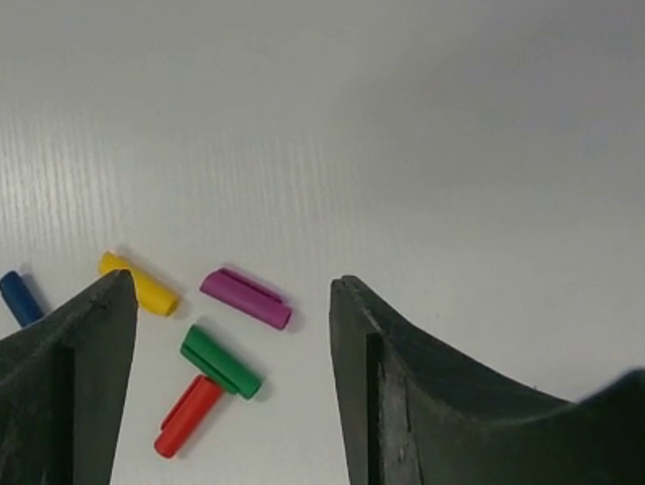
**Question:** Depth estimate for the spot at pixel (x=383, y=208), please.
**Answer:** Approx. 11.3 in

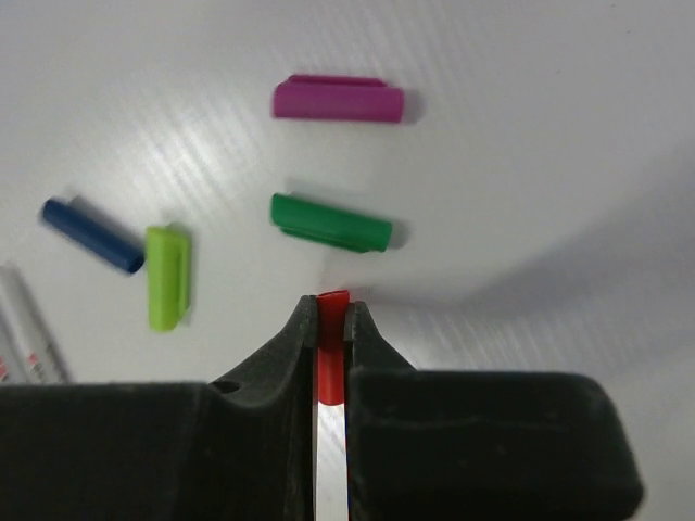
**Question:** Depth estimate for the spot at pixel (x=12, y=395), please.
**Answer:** Approx. 1.3 in

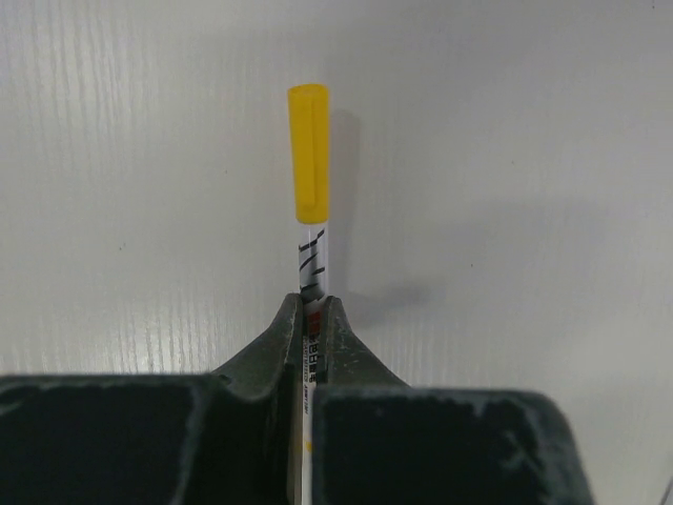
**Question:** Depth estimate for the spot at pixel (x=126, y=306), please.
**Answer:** Approx. 6.1 in

